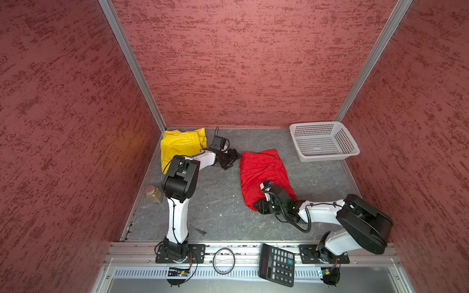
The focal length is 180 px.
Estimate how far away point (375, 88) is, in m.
0.898
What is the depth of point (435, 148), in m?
0.616
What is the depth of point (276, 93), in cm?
105.9
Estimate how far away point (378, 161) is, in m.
0.868
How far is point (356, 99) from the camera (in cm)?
104.4
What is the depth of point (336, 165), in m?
1.068
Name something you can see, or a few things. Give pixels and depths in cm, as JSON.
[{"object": "white plastic basket", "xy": [313, 142], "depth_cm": 115.9}]
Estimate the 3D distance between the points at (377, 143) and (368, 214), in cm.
54.2
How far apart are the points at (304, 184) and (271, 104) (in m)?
0.520
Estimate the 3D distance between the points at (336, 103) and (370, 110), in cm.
22.5
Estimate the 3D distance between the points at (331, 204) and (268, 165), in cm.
47.0
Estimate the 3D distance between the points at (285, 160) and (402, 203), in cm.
55.1
